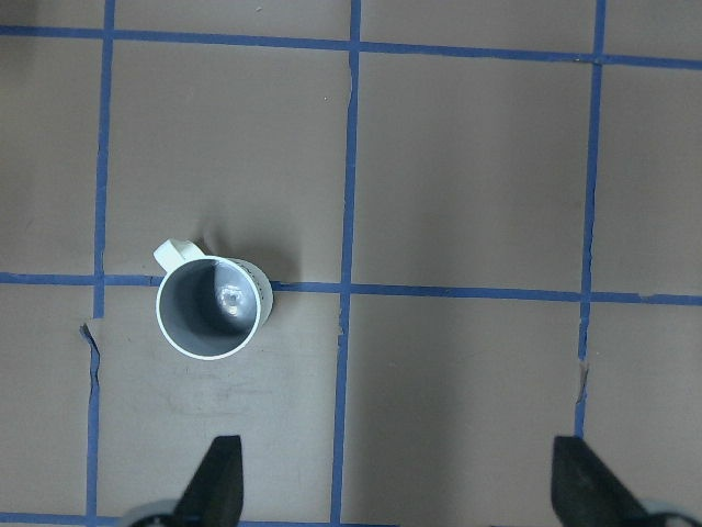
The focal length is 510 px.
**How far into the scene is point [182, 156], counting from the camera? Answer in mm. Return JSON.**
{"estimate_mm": 502}

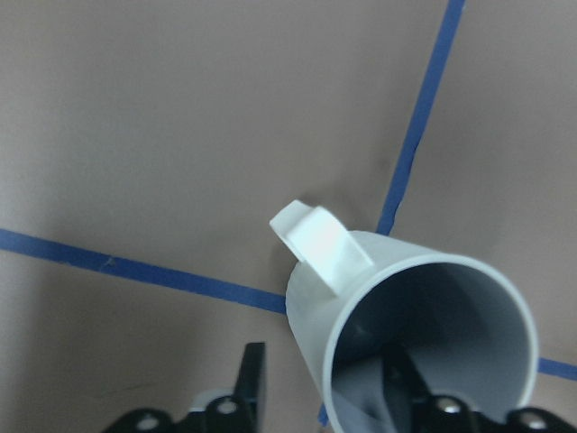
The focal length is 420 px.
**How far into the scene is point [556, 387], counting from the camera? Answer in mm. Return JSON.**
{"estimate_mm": 276}

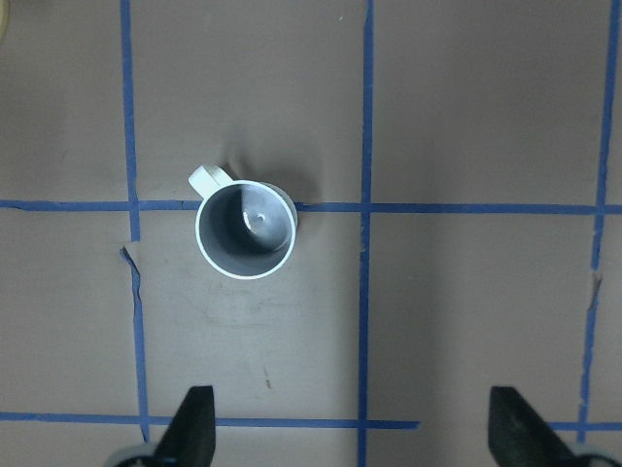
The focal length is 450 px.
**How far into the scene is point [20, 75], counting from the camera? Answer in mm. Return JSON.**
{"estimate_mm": 456}

